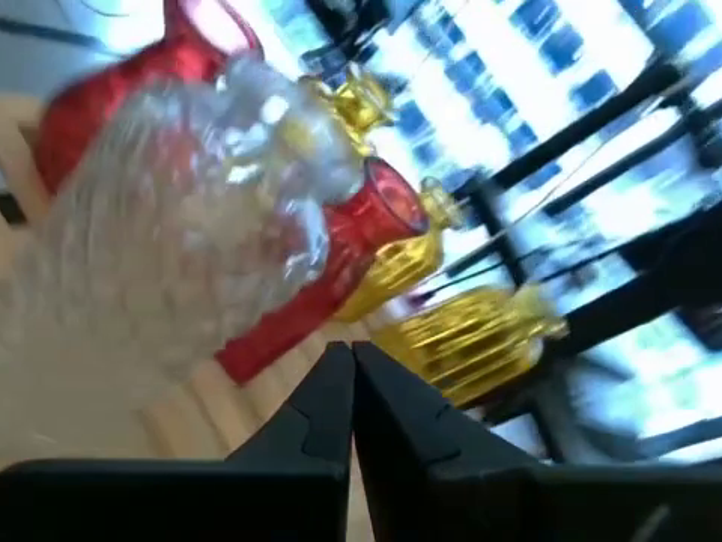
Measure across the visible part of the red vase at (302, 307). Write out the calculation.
Real span ≈ 11.2 cm
Endpoints: (241, 383), (405, 182)
Span in the image = √((405 − 241)² + (383 − 182)²) = 259 px
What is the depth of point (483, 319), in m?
0.29
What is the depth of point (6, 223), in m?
0.18
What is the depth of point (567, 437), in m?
0.81
